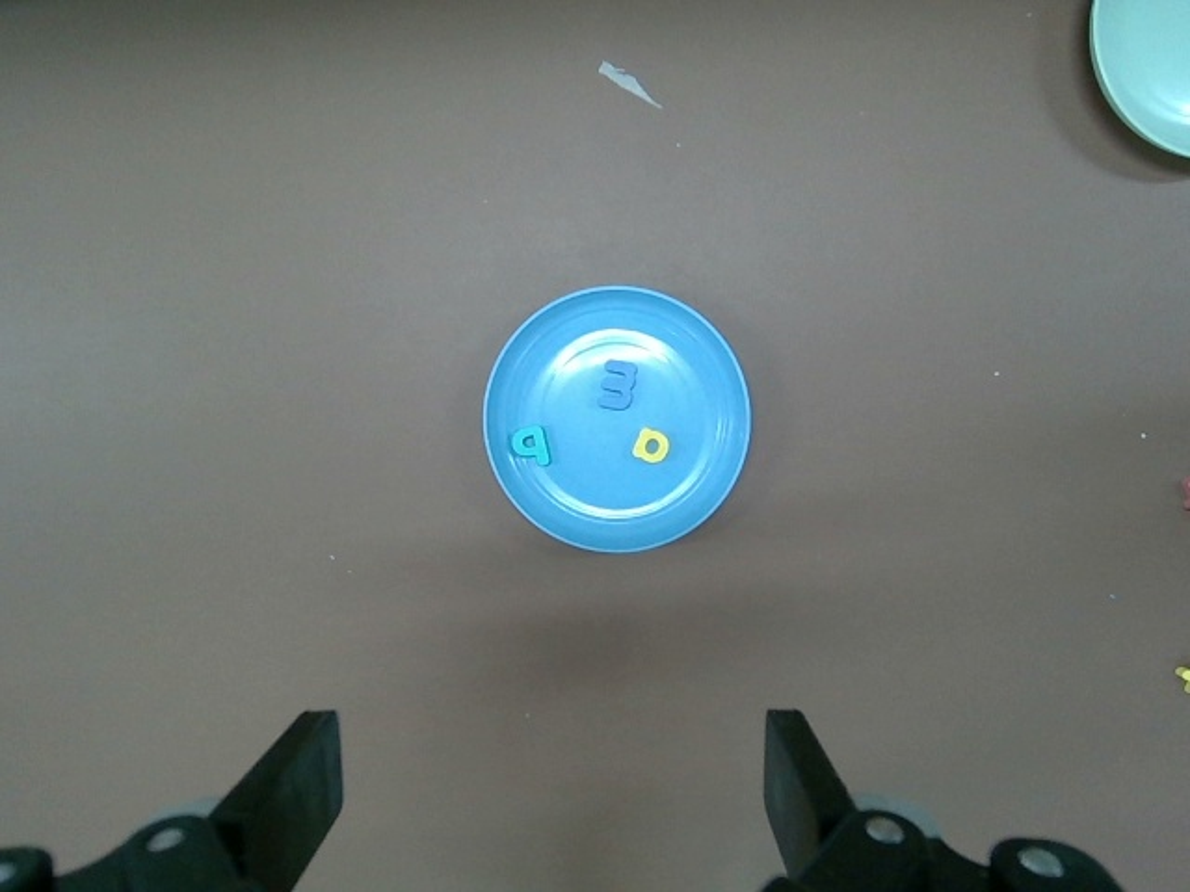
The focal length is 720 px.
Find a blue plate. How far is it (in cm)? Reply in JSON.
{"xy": [595, 502], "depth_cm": 55.6}
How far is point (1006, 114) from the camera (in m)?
0.527
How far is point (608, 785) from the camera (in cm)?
58.9
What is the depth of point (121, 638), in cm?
58.6
